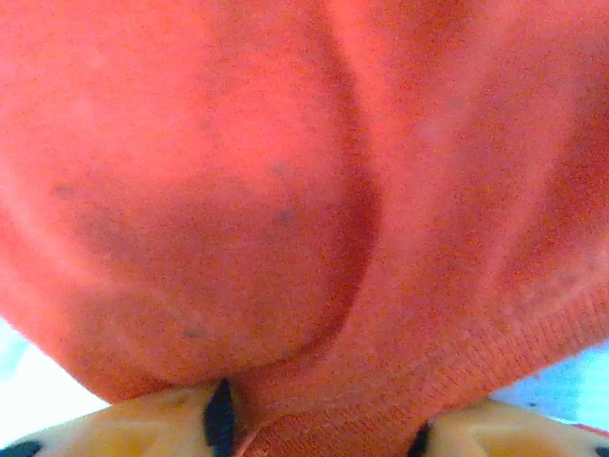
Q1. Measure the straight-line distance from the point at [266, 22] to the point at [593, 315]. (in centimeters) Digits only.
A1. 6.1

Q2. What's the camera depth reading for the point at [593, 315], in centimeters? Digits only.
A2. 6.0

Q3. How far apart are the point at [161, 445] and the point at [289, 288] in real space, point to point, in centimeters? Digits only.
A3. 3.0

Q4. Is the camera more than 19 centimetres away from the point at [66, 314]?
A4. No

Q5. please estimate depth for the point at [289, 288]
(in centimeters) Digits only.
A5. 7.1

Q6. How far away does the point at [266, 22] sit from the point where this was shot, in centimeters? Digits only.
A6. 6.2

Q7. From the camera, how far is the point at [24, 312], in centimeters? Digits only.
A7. 7.9

